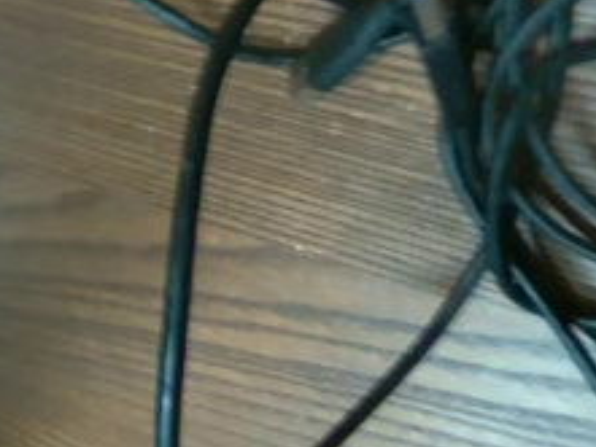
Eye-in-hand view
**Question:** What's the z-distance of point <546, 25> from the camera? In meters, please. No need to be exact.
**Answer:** In camera coordinates, point <546, 25> has a depth of 0.21 metres.

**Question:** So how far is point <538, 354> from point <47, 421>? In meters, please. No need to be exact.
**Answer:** The Euclidean distance from point <538, 354> to point <47, 421> measures 0.22 metres.

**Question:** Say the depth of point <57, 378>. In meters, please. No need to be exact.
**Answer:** Point <57, 378> appears at a camera distance of 0.36 metres.

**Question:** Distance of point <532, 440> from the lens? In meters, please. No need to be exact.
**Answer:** In this image, the depth of point <532, 440> is roughly 0.26 metres.

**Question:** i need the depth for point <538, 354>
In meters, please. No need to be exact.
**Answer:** From where the picture was taken, point <538, 354> is about 0.25 metres away.

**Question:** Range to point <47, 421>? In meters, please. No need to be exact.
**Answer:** The camera is separated from point <47, 421> by 0.38 metres.

